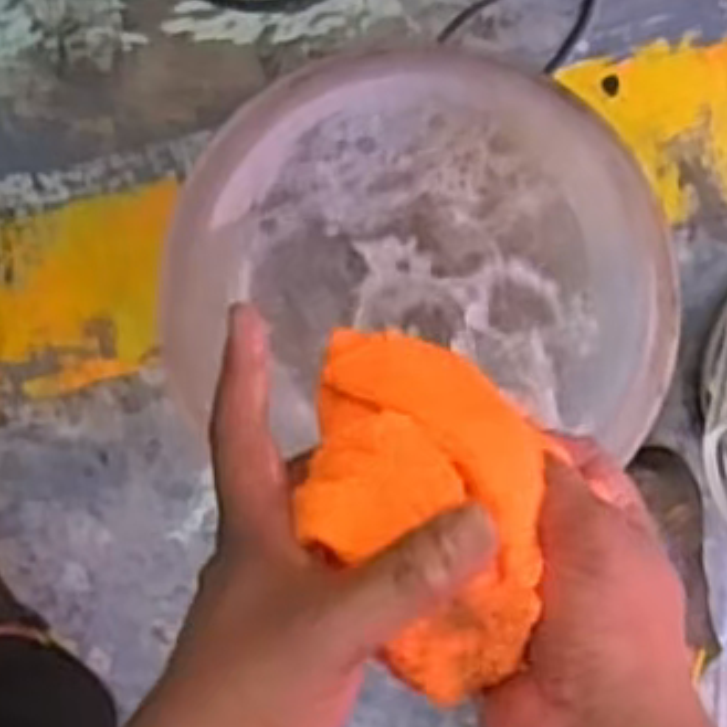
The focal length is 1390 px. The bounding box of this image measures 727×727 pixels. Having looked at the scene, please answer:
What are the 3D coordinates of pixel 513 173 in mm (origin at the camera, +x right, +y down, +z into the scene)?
(115, -145, 1053)

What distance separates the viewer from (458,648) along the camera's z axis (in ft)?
1.60

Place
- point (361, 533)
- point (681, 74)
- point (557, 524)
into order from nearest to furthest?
point (361, 533), point (557, 524), point (681, 74)

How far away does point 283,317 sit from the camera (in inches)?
41.55

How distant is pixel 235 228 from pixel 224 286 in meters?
0.04

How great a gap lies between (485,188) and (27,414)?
426 mm

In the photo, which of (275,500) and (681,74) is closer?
(275,500)

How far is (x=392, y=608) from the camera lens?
1.387 ft

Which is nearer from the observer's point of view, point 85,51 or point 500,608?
point 500,608

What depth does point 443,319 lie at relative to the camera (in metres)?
0.76

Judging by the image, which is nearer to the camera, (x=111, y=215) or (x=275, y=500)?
(x=275, y=500)

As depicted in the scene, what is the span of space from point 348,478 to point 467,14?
0.74 m

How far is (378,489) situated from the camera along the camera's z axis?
0.47m

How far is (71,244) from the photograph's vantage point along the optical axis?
1.17 meters

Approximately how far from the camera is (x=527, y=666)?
1.656ft

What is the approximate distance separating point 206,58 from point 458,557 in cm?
80.9

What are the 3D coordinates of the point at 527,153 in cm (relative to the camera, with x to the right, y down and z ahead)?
(12.5, -16.0, 104.8)

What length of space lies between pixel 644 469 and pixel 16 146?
0.57 meters

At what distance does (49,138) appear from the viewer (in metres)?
1.16

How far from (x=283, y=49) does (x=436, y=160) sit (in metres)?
0.19

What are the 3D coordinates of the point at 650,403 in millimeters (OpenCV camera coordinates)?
(167, 23, 801)

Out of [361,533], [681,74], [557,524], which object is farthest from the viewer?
[681,74]

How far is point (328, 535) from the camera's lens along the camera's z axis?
1.474ft
